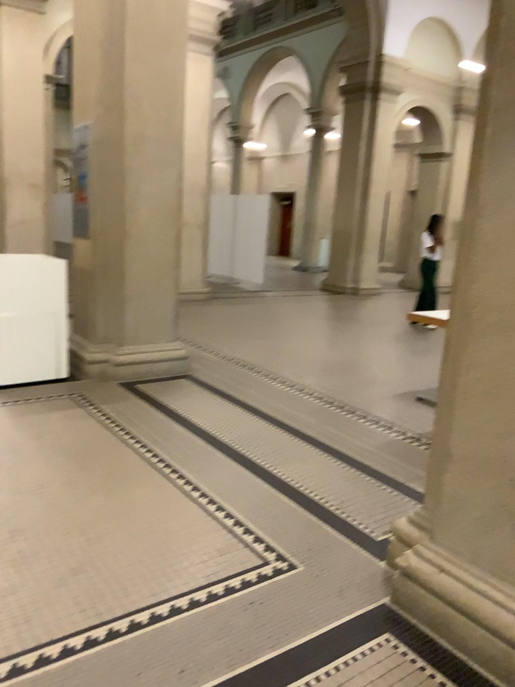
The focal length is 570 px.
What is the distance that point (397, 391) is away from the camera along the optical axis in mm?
4848

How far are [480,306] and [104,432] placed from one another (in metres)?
2.61

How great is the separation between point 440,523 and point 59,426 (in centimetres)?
259

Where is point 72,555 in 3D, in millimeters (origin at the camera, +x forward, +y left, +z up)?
(2377, 773, -888)

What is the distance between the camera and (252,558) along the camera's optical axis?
8.02 ft

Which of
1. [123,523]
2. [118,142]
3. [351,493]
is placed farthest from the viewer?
[118,142]

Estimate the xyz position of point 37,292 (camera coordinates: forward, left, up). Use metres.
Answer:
(4.50, 1.74, 0.38)

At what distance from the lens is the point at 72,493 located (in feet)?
9.48

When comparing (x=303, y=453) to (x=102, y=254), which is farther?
(x=102, y=254)

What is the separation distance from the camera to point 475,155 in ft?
6.42

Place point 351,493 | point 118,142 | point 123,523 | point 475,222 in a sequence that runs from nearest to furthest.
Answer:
point 475,222, point 123,523, point 351,493, point 118,142

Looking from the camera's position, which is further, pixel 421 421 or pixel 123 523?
pixel 421 421

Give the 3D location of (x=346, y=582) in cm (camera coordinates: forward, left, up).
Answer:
(231, -35, -97)

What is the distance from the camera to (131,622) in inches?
79.3

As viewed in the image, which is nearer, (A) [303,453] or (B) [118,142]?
(A) [303,453]

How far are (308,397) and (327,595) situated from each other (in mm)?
2548

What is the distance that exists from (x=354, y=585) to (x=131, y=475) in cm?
139

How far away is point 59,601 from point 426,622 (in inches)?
52.7

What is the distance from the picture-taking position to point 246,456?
3488mm

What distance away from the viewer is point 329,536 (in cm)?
265

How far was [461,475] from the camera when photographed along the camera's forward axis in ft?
6.57

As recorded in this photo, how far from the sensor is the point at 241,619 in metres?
2.07

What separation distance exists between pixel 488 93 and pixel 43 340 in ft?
12.3
